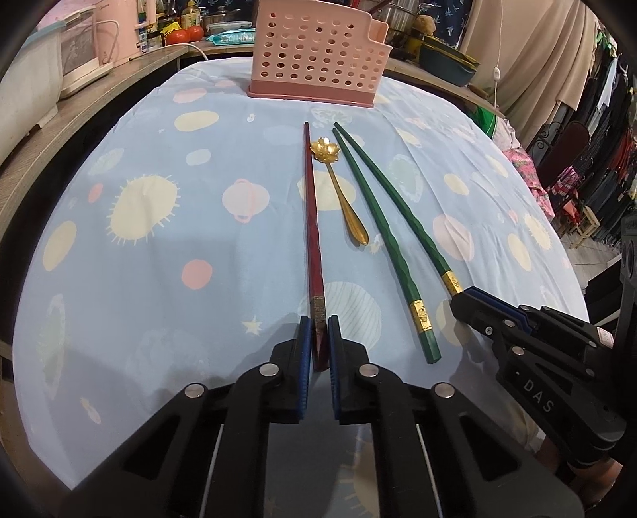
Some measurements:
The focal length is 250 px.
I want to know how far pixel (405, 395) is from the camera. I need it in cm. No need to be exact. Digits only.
6
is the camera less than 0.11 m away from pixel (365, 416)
yes
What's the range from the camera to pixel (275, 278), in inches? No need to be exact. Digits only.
5
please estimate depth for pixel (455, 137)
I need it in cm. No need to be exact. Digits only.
32
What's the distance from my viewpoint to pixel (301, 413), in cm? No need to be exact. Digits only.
7
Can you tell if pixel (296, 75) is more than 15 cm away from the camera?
yes
